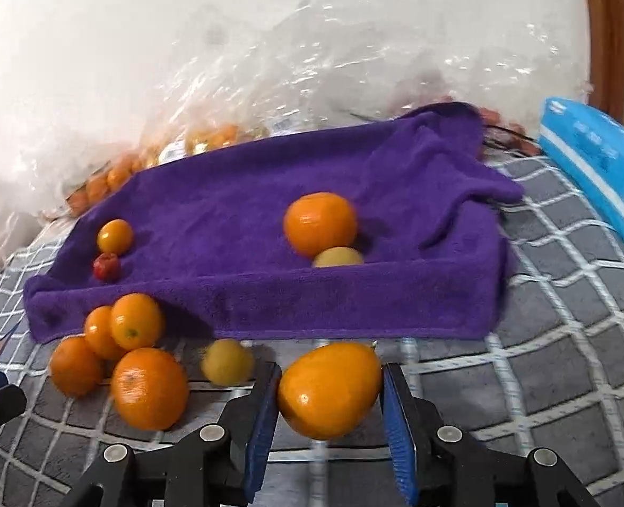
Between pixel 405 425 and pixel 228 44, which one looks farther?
pixel 228 44

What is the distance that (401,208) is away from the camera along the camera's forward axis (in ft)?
0.745

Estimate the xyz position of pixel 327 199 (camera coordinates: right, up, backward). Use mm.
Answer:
(9, 31, -188)

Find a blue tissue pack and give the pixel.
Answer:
[616, 172]

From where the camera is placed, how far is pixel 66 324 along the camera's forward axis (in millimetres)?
199

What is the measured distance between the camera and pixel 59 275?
222mm

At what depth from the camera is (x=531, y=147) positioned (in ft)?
0.915

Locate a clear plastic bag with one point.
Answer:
(271,75)

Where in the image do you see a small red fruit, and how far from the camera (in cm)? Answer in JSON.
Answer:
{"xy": [105, 266], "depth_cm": 22.8}

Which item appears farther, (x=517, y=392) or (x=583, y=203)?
(x=583, y=203)

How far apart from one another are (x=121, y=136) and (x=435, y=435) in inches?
23.65

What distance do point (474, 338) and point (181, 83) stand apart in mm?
437

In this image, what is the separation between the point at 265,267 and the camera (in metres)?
0.208

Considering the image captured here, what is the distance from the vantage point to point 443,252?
0.167 meters

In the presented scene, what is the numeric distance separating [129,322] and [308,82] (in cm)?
29.0

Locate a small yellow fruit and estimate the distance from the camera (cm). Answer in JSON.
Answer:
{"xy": [227, 361], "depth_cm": 14.2}

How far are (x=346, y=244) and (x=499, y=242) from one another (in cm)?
8.4

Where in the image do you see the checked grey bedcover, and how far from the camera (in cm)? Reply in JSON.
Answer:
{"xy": [590, 331], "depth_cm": 11.4}

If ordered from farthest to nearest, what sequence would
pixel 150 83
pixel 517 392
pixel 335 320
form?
pixel 150 83
pixel 335 320
pixel 517 392

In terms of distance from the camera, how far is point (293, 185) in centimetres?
28.9

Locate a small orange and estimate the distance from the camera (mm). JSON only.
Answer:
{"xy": [114, 236], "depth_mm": 254}

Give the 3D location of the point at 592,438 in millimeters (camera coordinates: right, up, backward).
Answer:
(113, -71, -78)

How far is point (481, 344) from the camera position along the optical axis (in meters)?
0.135
